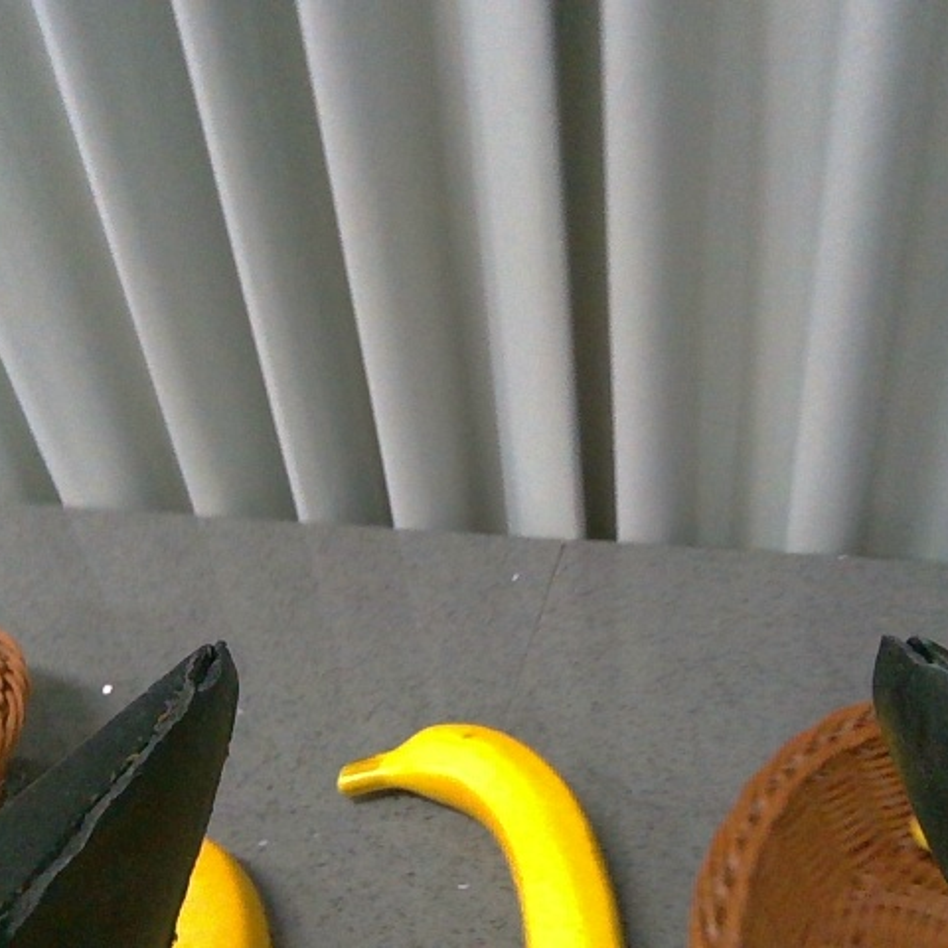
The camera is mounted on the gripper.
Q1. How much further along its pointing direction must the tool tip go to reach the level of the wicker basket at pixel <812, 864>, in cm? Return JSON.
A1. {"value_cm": 11.3}

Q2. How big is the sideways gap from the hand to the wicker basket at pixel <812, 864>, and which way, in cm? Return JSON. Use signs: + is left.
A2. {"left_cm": -12.7}

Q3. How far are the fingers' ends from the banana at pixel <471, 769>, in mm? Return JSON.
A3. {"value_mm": 279}

